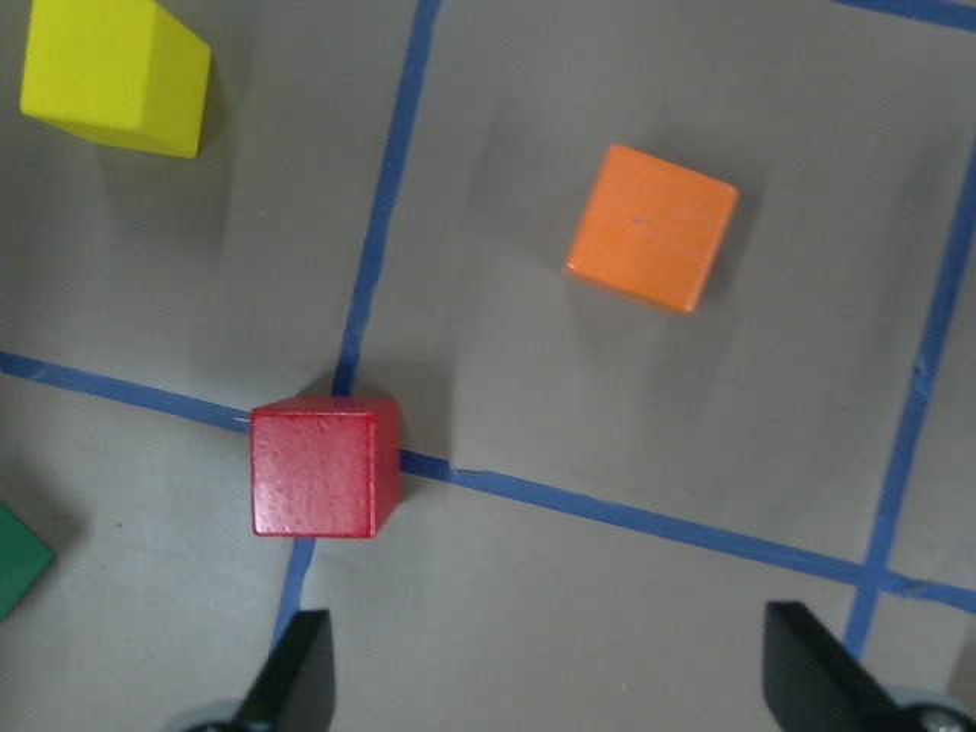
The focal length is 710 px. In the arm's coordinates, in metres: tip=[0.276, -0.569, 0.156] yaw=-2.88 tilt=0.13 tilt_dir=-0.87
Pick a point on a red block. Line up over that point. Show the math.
Red block: pixel (324, 450)
Going straight down, the gripper lands at: (538, 495)
Offset right in the picture ≈ -0.081 m
Offset up in the picture ≈ 0.028 m
Picture right, in the arm's axes = (cos(yaw), sin(yaw)) = (cos(-2.88), sin(-2.88)) = (-0.966, -0.259)
Picture up, in the arm's axes = (-sin(yaw), cos(yaw)) = (0.259, -0.966)
Move = offset right × picture right + offset up × picture up = -0.081 × (-0.966, -0.259) + 0.028 × (0.259, -0.966) = (0.085, -0.006) m
New position = tip + move = (0.276, -0.569) + (0.085, -0.006) = (0.361, -0.575) m
Distance to move = √(0.085² + (-0.006)²) = 0.085 m
Already lined up (within 0.02 m)? 0.085 ≥ 0.02, so no
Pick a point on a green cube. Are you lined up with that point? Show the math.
Green cube: pixel (25, 555)
Going straight down, the gripper lands at: (538, 495)
Offset right in the picture ≈ -0.230 m
Offset up in the picture ≈ -0.021 m
Picture right, in the arm's axes = (cos(yaw), sin(yaw)) = (cos(-2.88), sin(-2.88)) = (-0.966, -0.259)
Picture up, in the arm's axes = (-sin(yaw), cos(yaw)) = (0.259, -0.966)
Move = offset right × picture right + offset up × picture up = -0.230 × (-0.966, -0.259) + (-0.021) × (0.259, -0.966) = (0.217, 0.080) m
New position = tip + move = (0.276, -0.569) + (0.217, 0.080) = (0.493, -0.489) m
Distance to move = √(0.217² + 0.080²) = 0.231 m
Lined up (within 0.02 m)? 0.231 ≥ 0.02, so no
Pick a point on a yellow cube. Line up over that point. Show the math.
Yellow cube: pixel (116, 72)
Going straight down, the gripper lands at: (538, 495)
Offset right in the picture ≈ -0.155 m
Offset up in the picture ≈ 0.172 m
Picture right, in the arm's axes = (cos(yaw), sin(yaw)) = (cos(-2.88), sin(-2.88)) = (-0.966, -0.259)
Picture up, in the arm's axes = (-sin(yaw), cos(yaw)) = (0.259, -0.966)
Move = offset right × picture right + offset up × picture up = -0.155 × (-0.966, -0.259) + 0.172 × (0.259, -0.966) = (0.194, -0.126) m
New position = tip + move = (0.276, -0.569) + (0.194, -0.126) = (0.470, -0.695) m
Distance to move = √(0.194² + (-0.126)²) = 0.231 m
Already lined up (within 0.02 m)? 0.231 ≥ 0.02, so no
